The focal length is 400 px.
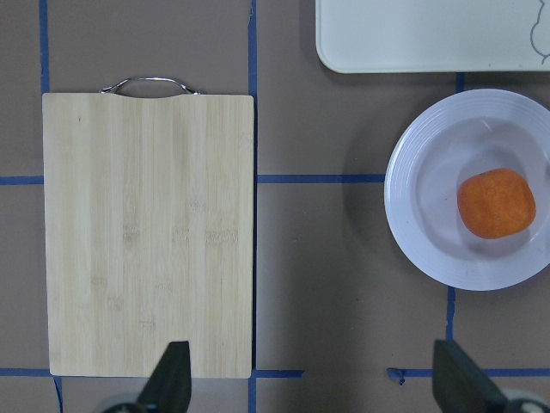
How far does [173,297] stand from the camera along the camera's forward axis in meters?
0.458

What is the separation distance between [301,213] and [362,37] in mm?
213

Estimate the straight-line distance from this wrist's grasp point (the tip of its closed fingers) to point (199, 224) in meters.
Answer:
0.312

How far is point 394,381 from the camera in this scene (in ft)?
1.596

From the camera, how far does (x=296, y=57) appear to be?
45.5 centimetres

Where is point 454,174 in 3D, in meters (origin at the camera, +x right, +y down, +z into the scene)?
(0.204, -0.037, 0.461)

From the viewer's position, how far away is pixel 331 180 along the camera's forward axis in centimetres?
46.6

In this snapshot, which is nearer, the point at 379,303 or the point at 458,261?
the point at 458,261

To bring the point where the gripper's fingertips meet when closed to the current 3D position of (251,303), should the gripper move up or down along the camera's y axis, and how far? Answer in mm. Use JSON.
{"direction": "down", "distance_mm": 55}

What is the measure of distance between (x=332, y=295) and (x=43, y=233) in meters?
0.350

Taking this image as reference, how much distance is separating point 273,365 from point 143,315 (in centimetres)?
16.7

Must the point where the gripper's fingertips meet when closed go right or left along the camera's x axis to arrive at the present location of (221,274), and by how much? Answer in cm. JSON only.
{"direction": "left", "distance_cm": 7.8}

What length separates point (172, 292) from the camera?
1.501 ft

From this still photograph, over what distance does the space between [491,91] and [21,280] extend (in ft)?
1.896

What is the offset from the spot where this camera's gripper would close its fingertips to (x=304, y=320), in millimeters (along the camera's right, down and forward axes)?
(19, 80, 319)

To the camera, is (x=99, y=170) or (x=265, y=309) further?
(x=265, y=309)

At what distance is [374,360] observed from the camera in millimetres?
484

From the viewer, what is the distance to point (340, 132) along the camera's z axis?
462mm

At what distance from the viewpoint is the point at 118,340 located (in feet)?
1.510

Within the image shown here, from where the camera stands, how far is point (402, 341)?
48.3 cm

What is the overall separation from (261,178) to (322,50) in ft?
0.527

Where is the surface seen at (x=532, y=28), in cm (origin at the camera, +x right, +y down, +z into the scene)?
(29.1, -20.3, 45.3)

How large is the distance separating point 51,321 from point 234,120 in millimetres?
314

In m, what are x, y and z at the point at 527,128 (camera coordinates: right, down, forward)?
(0.274, -0.085, 0.438)
